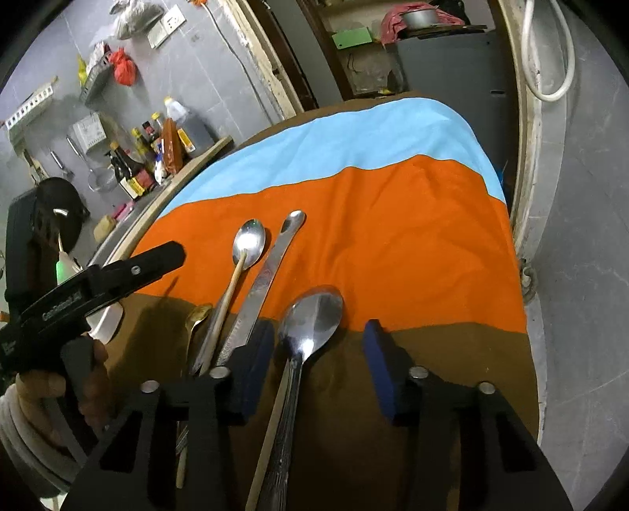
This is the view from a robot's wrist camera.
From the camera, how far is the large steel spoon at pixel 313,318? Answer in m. Depth: 0.129 m.
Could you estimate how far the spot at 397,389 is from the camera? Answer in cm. The spot at 397,389 sits about 7.0 cm away.
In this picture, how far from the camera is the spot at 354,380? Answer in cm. Looks like 10.4 cm.
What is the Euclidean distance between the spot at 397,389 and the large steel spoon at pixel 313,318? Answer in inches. Around 2.6 in, point to point.
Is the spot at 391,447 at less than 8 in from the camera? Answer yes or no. yes
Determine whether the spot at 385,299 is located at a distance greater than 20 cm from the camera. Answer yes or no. no
